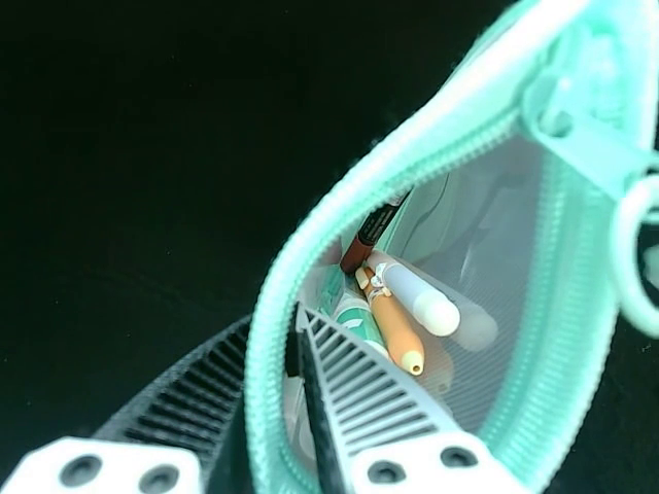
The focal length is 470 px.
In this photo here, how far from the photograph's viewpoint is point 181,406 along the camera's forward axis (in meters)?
0.09

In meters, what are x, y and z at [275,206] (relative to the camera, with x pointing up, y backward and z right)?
(0.017, -0.219, -0.020)

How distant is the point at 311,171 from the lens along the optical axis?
218 millimetres

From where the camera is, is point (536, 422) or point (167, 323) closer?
point (536, 422)

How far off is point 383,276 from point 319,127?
0.246 ft

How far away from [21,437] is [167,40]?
20.3 cm

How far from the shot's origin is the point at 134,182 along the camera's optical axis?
0.717 ft

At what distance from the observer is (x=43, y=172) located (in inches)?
8.57

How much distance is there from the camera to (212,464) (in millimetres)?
80

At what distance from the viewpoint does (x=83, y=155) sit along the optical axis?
217 millimetres

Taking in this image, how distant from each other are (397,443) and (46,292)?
0.20 metres

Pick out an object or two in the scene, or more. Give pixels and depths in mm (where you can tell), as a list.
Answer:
- zipper slider [561, 103]: 92 mm
- white marker [422, 298]
- pouch [412, 176]: 98 mm

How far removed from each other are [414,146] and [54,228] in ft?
0.62

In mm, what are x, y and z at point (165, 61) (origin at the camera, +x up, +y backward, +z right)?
(82, -213, -70)

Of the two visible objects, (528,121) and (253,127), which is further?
(253,127)

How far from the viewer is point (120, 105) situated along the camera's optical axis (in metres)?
0.21

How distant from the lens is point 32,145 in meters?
0.22
